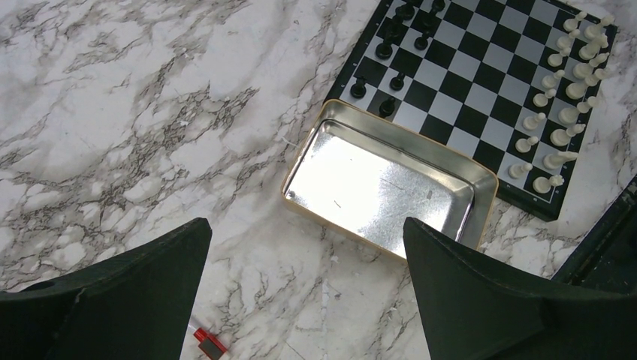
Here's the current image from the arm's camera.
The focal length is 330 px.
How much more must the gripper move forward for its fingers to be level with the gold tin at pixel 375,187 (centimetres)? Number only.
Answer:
14.3
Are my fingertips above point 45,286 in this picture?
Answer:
Yes
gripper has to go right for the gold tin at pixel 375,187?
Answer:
Yes
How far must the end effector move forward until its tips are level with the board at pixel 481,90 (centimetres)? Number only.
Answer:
24.3
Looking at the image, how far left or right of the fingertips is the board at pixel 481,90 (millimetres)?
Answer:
right by 195
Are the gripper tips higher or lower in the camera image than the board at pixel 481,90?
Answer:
Lower
